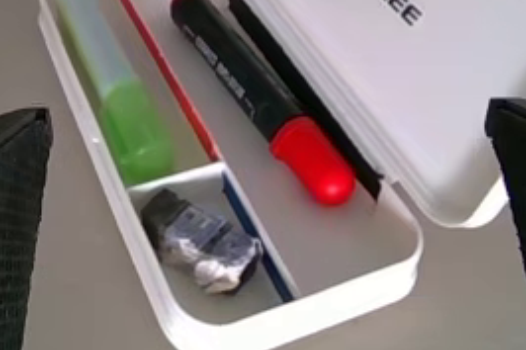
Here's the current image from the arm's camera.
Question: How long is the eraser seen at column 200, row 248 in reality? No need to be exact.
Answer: about 4 centimetres

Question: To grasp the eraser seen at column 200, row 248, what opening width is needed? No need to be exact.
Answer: about 2 centimetres

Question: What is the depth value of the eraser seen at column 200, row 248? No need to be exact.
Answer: about 25 centimetres

